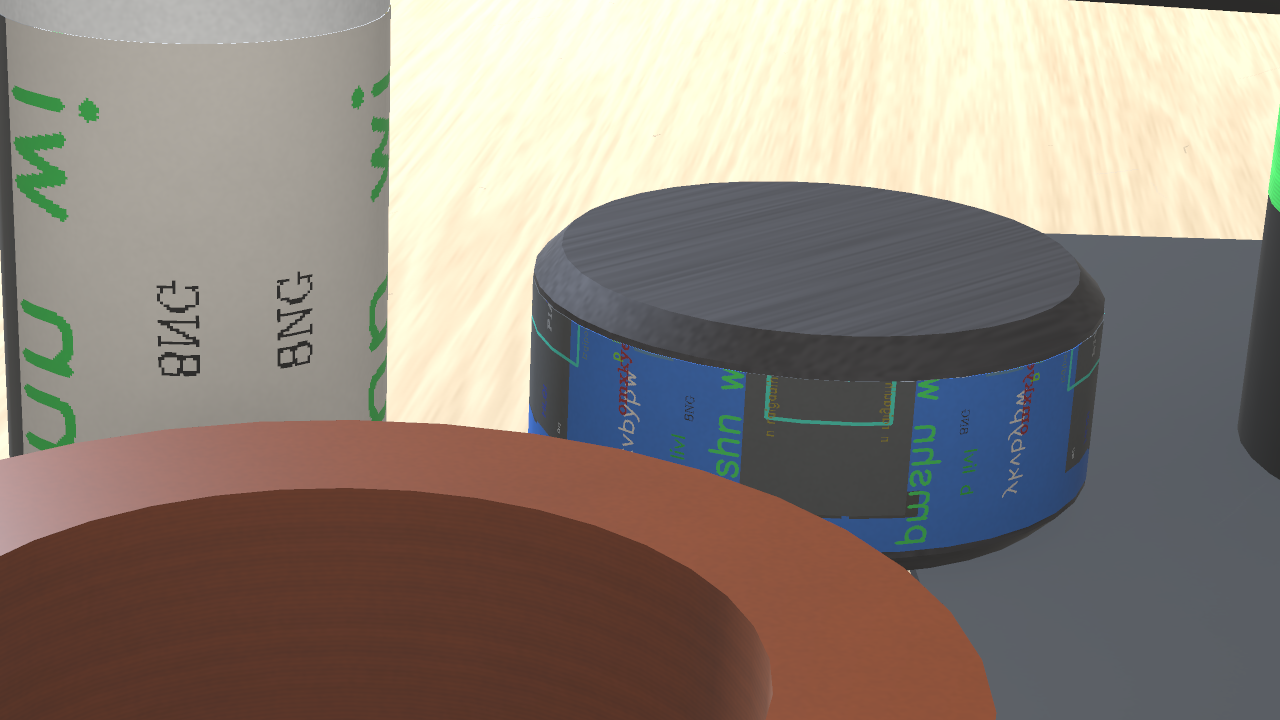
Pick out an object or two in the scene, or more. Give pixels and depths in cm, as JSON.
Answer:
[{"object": "can", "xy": [829, 355], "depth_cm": 33.6}]

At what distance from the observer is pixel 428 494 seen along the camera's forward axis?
0.827ft

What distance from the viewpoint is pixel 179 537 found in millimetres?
248

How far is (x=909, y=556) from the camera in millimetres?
345

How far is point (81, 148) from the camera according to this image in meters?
0.272

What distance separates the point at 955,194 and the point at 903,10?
0.197 m

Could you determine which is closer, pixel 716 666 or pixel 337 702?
pixel 716 666

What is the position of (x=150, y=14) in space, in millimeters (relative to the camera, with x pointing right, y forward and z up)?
(-52, 265, 37)

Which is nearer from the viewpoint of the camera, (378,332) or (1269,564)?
(378,332)

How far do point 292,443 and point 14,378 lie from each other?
0.152ft

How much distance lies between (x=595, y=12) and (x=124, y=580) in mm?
479

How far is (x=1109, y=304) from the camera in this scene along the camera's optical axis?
1.539ft

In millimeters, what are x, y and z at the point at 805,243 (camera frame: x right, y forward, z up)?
(25, 377, 18)

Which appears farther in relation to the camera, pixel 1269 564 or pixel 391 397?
pixel 391 397

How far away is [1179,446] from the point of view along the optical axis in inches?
15.79

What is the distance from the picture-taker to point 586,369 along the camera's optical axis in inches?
13.87

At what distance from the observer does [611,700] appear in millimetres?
250

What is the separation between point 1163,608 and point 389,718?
128 millimetres
